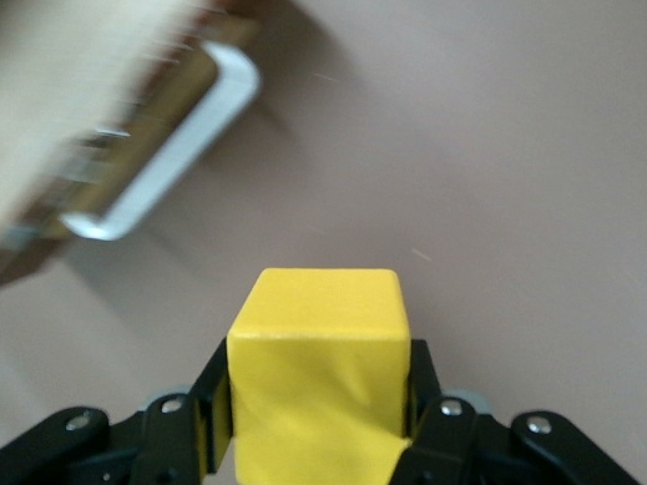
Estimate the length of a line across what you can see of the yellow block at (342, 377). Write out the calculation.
Real size ≈ 4.8 cm
Endpoints: (231, 377), (407, 377)
Size in the image = 407 − 231 = 176 px
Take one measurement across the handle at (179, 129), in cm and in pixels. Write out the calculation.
Real size ≈ 16.9 cm
Endpoints: (90, 237), (242, 53)
Size in the image = √((242 − 90)² + (237 − 53)²) = 239 px
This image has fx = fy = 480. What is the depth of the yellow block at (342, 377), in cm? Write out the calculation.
Depth = focal length × real size / size in the image = 480 × 4.8 / 176 = 13.1 cm
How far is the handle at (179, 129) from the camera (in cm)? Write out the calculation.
Depth = focal length × real size / size in the image = 480 × 16.9 / 239 = 33.9 cm
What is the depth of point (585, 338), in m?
0.448
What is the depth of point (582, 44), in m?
0.423
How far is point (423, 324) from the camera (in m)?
0.465
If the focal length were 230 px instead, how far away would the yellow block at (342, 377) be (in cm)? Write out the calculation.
Depth = focal length × real size / size in the image = 230 × 4.8 / 176 = 6.3 cm
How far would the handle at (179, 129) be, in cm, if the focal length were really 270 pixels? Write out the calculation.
Depth = focal length × real size / size in the image = 270 × 16.9 / 239 = 19.1 cm
